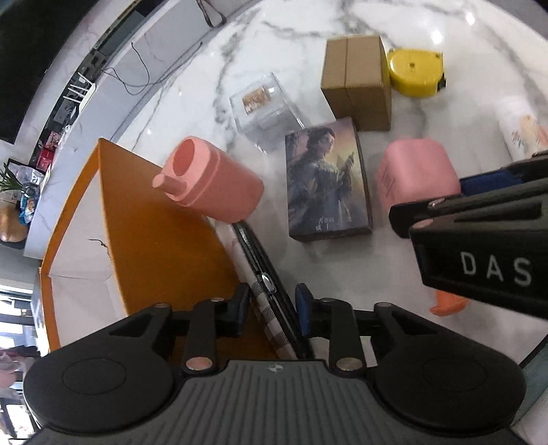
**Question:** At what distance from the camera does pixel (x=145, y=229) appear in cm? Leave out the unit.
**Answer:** 15.4

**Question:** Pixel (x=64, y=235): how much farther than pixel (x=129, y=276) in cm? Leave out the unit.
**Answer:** 10.1

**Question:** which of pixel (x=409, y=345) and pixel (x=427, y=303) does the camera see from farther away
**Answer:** pixel (x=427, y=303)

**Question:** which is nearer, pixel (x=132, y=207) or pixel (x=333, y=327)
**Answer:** pixel (x=333, y=327)

